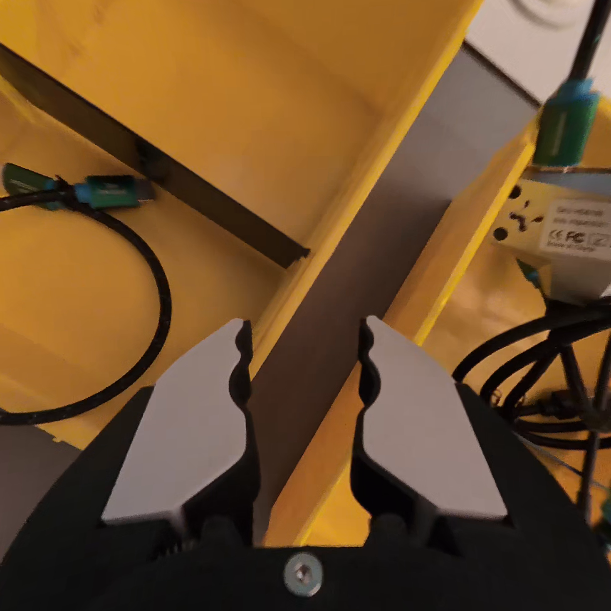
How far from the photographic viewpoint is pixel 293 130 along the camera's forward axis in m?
0.247

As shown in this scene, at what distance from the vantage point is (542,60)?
0.264 meters

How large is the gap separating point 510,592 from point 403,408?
41 millimetres

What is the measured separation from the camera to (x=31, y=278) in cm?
22.3

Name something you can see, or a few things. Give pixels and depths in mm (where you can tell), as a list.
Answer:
- switch (587, 222): 157 mm
- short braided cable (137, 242)

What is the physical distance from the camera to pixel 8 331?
0.706 ft

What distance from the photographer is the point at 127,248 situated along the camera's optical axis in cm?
23.0

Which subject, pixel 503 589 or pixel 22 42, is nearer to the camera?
pixel 503 589

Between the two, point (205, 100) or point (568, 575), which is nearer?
point (568, 575)

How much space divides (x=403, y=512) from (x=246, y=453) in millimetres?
35

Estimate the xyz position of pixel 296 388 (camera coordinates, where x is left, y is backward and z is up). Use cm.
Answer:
(0.6, -23.6, -6.2)

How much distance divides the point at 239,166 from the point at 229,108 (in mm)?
38

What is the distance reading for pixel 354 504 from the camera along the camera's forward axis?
23.4 centimetres

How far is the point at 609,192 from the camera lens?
148 millimetres

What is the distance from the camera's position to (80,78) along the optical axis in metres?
0.232

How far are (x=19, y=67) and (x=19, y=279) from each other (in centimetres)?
12.1

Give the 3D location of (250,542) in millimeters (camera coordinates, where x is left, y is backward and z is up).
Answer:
(39, -223, -172)
